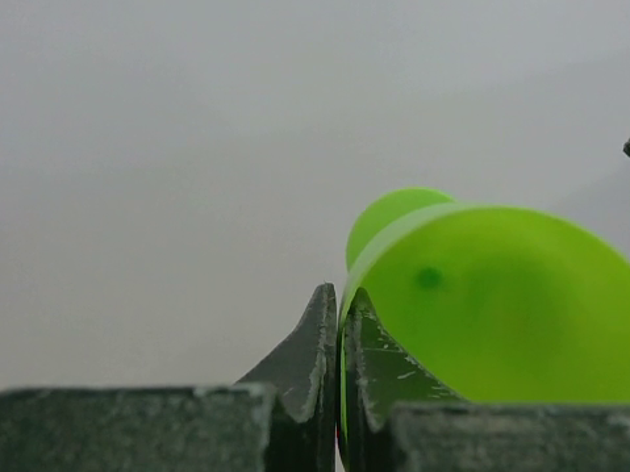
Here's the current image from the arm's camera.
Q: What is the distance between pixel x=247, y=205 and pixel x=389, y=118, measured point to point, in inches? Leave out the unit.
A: 6.8
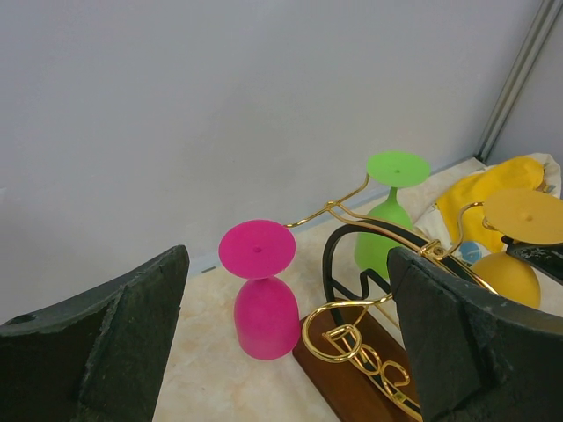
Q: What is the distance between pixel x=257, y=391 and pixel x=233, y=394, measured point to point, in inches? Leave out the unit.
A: 1.3
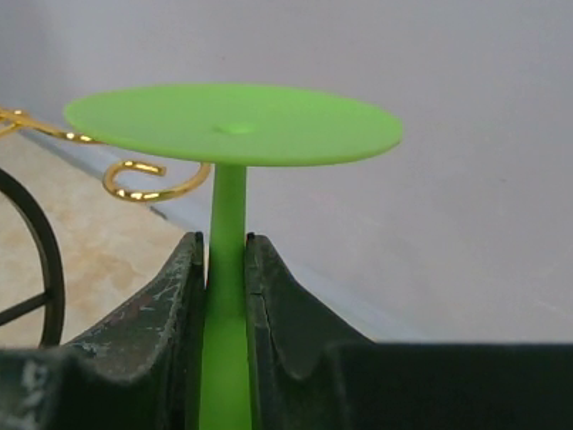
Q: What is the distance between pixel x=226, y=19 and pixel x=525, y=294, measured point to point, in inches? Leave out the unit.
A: 11.5
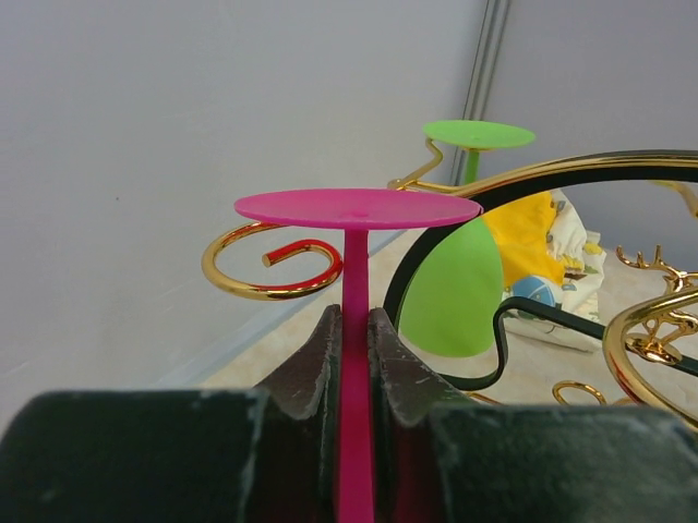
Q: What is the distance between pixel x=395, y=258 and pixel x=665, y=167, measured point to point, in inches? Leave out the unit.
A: 18.4
